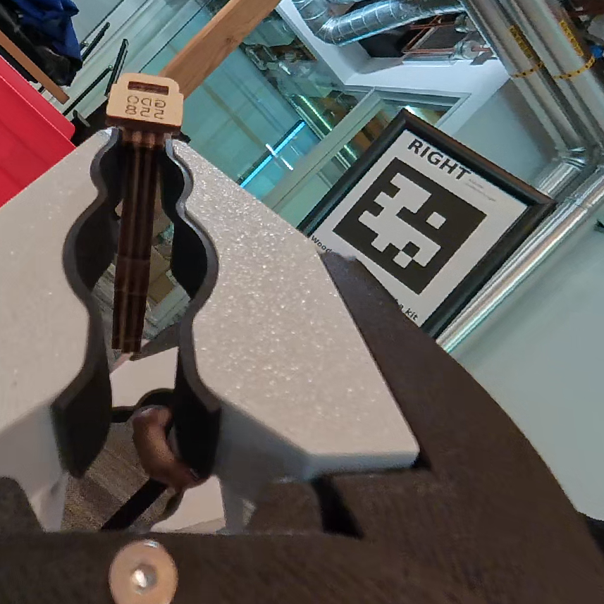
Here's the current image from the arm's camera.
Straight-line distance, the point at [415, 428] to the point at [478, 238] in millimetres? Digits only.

853

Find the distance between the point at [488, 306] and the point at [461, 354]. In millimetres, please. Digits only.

280

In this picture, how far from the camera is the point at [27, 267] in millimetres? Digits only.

82

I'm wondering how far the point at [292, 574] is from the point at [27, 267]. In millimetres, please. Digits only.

56

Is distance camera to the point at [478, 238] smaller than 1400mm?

yes

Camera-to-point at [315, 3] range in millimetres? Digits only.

3902

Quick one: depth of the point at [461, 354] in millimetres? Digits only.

3236

